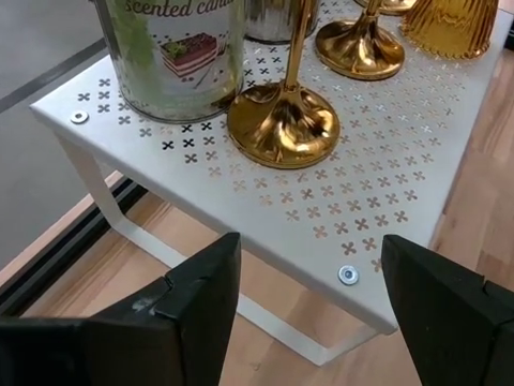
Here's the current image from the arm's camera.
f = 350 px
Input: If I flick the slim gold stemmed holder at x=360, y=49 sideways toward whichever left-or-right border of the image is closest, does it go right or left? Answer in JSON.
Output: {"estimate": "right"}
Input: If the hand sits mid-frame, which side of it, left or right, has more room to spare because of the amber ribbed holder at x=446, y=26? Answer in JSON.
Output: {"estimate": "left"}
